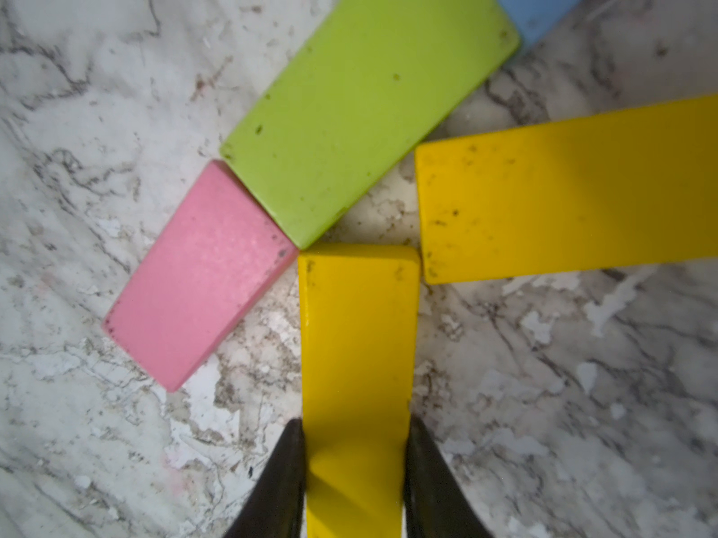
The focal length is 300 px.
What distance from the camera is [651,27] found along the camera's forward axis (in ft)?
0.219

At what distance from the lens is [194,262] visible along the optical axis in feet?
0.254

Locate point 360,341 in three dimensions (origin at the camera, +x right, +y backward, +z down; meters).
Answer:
(0.000, -0.077, 0.017)

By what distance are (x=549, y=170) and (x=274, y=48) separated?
0.231ft

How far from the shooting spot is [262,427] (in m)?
0.107

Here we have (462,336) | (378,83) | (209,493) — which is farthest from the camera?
(209,493)

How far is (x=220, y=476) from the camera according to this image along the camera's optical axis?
115 millimetres

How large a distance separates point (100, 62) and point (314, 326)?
0.301ft

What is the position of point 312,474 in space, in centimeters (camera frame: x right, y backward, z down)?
(-1.4, -8.7, 5.6)

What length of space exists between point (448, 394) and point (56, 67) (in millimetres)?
147

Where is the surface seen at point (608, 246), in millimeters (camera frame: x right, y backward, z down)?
(52, -65, -4)

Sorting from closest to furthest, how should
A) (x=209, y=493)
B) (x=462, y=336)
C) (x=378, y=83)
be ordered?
(x=378, y=83) < (x=462, y=336) < (x=209, y=493)

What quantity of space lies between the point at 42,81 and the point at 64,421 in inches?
4.62

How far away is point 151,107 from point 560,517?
0.173 m

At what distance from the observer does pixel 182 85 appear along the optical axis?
0.081 m

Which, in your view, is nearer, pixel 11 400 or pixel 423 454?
pixel 423 454

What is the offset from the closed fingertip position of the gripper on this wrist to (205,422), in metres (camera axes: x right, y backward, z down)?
(-0.054, -0.014, 0.003)

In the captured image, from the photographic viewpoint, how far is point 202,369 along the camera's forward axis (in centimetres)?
10.4

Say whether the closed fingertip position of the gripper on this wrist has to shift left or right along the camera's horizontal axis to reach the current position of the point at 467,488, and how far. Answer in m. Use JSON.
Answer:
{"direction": "right", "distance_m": 0.040}

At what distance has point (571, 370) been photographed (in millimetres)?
89

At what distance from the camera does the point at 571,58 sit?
2.75 inches

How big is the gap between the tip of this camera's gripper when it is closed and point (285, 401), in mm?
25

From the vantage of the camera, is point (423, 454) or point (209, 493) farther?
point (209, 493)

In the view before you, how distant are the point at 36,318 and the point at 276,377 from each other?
9.3 cm

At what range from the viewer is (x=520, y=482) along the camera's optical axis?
0.100 meters

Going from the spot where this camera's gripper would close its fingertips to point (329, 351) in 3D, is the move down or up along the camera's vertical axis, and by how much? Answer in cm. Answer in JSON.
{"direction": "up", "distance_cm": 3.0}

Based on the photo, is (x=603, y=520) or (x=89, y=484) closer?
(x=603, y=520)
